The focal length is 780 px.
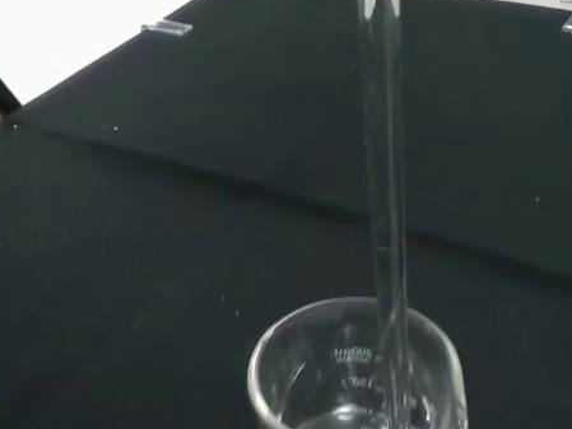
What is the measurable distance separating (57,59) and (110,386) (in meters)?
2.239

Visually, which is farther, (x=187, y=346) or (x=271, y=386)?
(x=187, y=346)

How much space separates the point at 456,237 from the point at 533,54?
0.239 metres

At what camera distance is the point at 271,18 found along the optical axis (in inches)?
28.08

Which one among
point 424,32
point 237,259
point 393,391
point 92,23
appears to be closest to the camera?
point 393,391

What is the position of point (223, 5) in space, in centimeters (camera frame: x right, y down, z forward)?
(-5.9, -19.7, 74.4)

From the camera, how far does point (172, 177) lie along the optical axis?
0.517m

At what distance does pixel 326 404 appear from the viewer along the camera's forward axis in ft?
0.969

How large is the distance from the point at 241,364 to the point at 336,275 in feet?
0.264

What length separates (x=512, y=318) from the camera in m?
0.394

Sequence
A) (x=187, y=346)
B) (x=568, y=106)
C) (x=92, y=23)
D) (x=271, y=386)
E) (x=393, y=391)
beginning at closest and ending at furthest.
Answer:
(x=271, y=386) → (x=393, y=391) → (x=187, y=346) → (x=568, y=106) → (x=92, y=23)

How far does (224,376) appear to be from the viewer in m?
0.375

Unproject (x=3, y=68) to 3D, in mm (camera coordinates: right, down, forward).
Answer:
(-879, -456, 2429)

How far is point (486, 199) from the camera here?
18.68 inches

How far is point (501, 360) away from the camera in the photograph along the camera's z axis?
372mm

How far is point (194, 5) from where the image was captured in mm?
753

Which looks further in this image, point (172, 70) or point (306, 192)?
point (172, 70)

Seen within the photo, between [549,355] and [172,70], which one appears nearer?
[549,355]

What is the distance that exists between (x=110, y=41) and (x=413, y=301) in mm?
2287

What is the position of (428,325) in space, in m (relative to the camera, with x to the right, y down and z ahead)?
(0.047, 0.037, 0.258)

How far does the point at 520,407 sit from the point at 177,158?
28.8cm

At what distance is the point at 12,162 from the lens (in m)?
0.549

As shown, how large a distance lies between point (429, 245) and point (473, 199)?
51 mm
